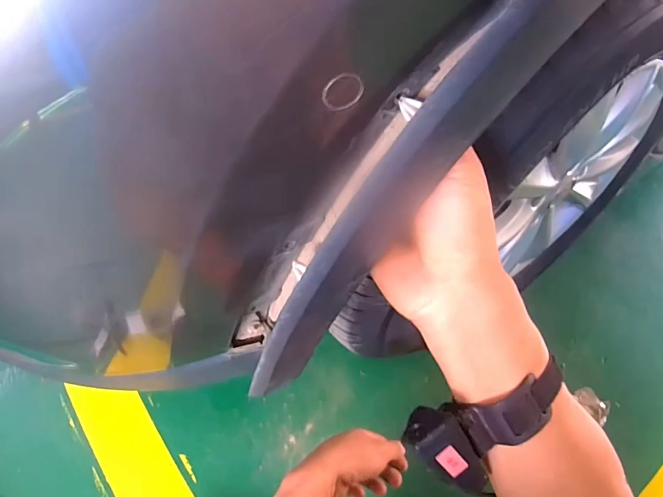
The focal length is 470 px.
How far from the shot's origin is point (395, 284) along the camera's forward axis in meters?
0.269

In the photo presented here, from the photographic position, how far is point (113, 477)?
25.09 inches

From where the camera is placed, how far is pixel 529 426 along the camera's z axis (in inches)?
9.79

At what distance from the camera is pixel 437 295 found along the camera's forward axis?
25.7 cm

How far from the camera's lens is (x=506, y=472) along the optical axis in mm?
263

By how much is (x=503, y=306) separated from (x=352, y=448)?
0.237 m

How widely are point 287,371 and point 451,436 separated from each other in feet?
0.436

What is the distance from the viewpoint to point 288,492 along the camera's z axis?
0.358 metres

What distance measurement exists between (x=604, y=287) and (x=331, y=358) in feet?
1.918

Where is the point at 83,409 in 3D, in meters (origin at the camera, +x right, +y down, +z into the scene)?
(-0.427, 0.275, 0.688)

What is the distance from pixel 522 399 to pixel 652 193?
1063 mm

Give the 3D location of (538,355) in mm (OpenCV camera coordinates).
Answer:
(127, 63, 259)

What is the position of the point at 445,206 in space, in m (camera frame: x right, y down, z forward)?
(0.061, -0.023, 0.242)

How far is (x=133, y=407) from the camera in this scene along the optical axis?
0.698 m

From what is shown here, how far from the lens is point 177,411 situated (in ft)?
2.351

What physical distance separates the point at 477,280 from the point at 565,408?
0.357 feet

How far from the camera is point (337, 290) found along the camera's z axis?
10.47 inches

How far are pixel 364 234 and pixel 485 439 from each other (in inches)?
5.97
